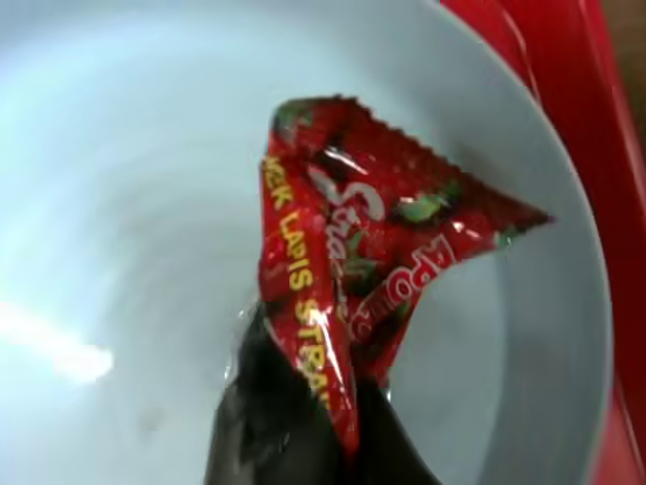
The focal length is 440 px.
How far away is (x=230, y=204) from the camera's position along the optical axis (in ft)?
0.356

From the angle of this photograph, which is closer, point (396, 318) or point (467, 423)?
point (396, 318)

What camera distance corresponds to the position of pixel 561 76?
0.363ft

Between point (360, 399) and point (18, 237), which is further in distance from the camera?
point (18, 237)

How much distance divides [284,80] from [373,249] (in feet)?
0.164

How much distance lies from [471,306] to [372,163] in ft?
0.172

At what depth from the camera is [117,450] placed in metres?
0.107

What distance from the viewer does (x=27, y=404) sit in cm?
10.4

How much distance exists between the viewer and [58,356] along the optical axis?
10.4 cm

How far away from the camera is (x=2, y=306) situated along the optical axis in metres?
0.103

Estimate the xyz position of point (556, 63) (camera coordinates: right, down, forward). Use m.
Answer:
(0.062, -0.047, 0.111)

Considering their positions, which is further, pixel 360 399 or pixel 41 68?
pixel 41 68

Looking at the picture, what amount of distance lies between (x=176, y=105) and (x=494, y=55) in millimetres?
75

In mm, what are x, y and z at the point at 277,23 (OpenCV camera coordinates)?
(-11, -53, 106)

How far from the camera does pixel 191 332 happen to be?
0.355ft

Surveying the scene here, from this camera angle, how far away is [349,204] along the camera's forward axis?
89mm

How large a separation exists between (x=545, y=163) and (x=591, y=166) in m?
0.024

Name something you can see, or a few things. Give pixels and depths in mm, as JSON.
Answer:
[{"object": "plate", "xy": [86, 202], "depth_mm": 104}, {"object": "crumpled red-and-white wrapper", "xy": [368, 271], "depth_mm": 90}]
